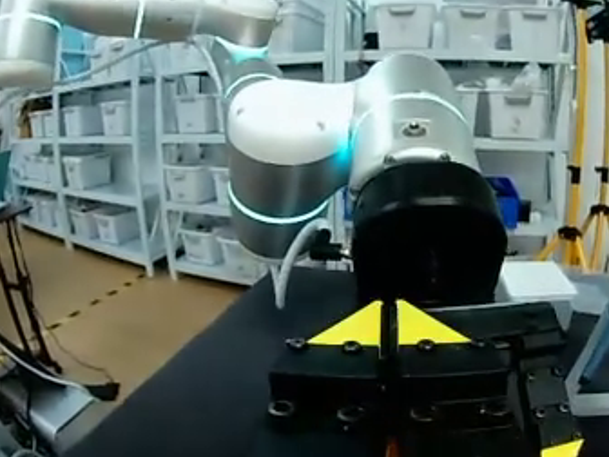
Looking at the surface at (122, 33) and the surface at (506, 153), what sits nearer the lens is the surface at (122, 33).
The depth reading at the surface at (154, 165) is 2.88 meters.
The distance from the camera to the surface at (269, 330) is 0.56 meters.
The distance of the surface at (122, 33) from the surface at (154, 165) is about 2.54 meters.
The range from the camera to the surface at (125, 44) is 2.23 meters.
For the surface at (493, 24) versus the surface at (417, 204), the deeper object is the surface at (493, 24).
